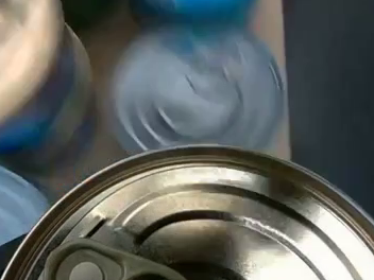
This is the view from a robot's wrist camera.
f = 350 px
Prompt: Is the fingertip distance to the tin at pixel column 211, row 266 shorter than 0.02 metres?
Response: No

